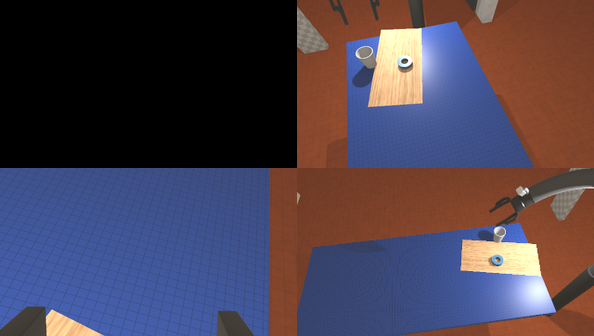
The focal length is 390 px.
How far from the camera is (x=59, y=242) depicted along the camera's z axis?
55.9cm

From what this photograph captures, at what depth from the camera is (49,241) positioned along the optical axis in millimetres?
557

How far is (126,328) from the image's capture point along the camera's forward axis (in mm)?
484

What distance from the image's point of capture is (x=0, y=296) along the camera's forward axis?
19.11 inches

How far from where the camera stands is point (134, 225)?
605 millimetres

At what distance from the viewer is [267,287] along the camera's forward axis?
0.565 meters

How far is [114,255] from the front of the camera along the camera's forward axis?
1.836 feet

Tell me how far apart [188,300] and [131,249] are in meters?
0.115

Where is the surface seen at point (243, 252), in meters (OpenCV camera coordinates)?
(0.149, 0.000, 0.606)

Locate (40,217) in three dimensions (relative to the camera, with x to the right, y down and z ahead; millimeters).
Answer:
(-163, -52, 585)

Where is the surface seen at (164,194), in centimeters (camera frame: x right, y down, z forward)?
(2.7, -10.0, 66.7)

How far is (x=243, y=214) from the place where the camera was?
66.6 centimetres

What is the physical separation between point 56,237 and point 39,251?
0.036 m

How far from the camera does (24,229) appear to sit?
56.5cm
